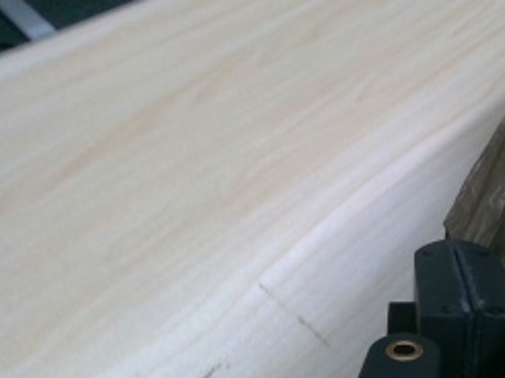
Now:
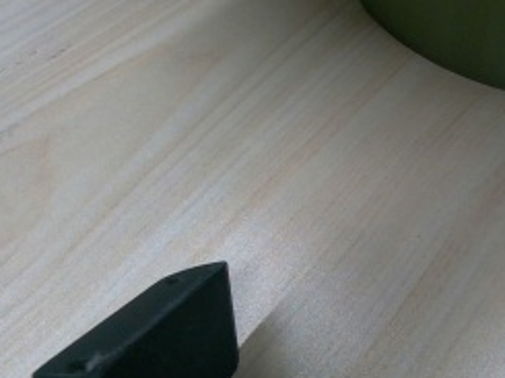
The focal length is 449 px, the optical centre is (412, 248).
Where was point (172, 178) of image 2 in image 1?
out of view
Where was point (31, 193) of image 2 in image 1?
out of view
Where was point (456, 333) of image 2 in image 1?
out of view
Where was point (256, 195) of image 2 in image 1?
out of view
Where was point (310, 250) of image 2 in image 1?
out of view
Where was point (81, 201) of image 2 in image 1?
out of view
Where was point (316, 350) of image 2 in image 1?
out of view
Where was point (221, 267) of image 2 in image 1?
on the gripper
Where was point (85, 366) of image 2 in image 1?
on the gripper
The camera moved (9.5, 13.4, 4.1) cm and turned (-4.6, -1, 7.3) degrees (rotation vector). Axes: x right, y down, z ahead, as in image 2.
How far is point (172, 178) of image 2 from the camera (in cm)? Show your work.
In image 1: out of view, so can't triangulate
Depth by eye ≈ 11.9 cm
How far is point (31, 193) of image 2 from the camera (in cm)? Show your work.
In image 1: out of view, so can't triangulate
Depth by eye ≈ 11.7 cm
